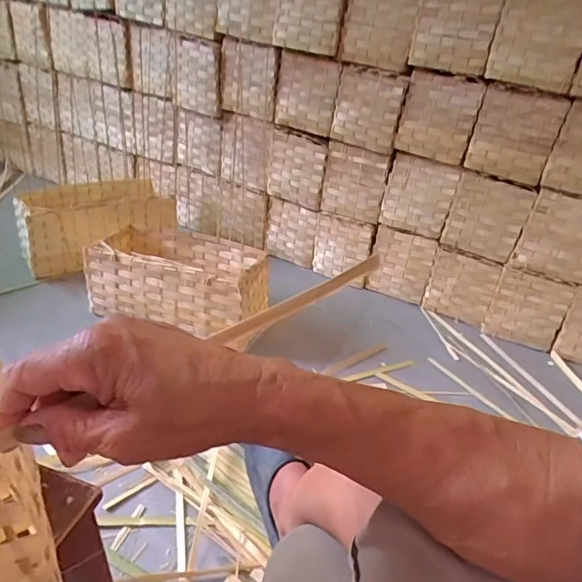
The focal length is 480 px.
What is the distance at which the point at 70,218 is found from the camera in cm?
137.1

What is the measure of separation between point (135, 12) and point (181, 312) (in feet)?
3.786

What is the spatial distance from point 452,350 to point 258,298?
54.3 centimetres

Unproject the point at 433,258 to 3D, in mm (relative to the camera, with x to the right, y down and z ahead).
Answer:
(403, -93, 1354)

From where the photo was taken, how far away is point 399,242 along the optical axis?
1.397 m

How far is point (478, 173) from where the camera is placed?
3.995 feet

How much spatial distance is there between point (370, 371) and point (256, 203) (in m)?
0.726

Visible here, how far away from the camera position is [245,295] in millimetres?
1130

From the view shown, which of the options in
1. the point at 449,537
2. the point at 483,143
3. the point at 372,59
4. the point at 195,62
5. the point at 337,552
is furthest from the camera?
the point at 195,62

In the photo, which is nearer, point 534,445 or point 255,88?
point 534,445

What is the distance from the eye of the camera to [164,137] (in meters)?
1.726

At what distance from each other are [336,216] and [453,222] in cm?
36.8

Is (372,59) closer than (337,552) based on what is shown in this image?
No

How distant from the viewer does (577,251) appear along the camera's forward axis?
115.8cm

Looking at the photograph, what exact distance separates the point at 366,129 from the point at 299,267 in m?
0.486

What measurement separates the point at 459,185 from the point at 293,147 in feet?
1.736

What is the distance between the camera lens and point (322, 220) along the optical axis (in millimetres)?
1515

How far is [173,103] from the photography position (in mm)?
1661

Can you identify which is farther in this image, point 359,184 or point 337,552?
point 359,184

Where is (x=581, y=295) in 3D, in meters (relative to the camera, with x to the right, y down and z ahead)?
(0.722, 0.011, 1.187)

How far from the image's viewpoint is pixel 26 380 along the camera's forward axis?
0.232 m

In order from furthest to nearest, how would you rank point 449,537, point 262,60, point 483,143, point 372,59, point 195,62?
point 195,62 > point 262,60 > point 372,59 > point 483,143 > point 449,537

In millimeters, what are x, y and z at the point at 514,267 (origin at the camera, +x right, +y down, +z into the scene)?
(577, -61, 1237)
